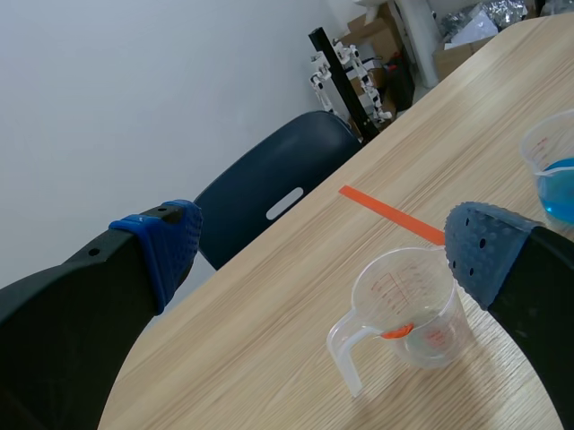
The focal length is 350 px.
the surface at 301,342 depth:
43.1 centimeters
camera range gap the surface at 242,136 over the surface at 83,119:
47.0 centimeters
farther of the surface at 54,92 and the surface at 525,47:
the surface at 54,92
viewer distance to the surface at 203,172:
124.5 centimeters
